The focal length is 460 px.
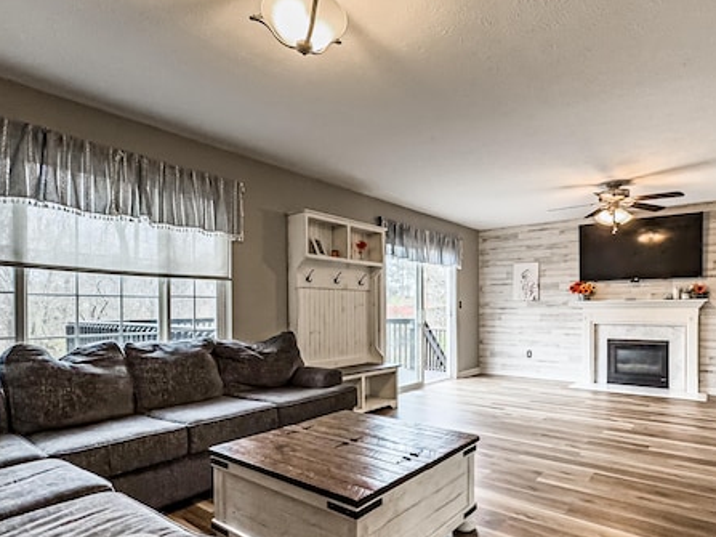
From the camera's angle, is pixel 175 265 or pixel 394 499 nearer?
pixel 394 499

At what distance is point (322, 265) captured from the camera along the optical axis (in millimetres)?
4712

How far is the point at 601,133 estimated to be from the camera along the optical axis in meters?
3.29

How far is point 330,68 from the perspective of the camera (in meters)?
2.58

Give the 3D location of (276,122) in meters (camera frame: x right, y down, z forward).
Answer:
(-0.55, -1.02, 3.38)

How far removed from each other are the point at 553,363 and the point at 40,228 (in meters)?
6.24

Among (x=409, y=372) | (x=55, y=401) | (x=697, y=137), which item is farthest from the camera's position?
(x=409, y=372)

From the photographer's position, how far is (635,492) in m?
2.54

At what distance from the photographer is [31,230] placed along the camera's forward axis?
121 inches

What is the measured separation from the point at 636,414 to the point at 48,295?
5168 millimetres

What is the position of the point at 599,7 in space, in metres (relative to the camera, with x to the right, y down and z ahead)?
(1.05, -1.12, 1.93)

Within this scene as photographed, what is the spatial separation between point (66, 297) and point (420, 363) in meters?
4.35

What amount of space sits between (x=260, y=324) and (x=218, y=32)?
2494 millimetres

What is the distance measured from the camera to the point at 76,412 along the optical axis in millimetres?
2677

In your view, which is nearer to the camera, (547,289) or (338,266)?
(338,266)

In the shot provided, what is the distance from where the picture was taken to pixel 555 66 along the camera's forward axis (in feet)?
7.95

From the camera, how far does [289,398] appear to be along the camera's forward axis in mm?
3316

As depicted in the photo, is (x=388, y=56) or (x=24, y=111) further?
(x=24, y=111)

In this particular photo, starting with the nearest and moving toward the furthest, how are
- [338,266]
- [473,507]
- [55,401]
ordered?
[473,507]
[55,401]
[338,266]

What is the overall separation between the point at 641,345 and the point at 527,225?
239cm

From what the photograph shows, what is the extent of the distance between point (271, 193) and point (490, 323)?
4.50 metres

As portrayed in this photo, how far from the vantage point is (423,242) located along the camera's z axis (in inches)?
242

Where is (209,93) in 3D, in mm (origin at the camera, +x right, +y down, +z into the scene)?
(-886, -1054, 2971)
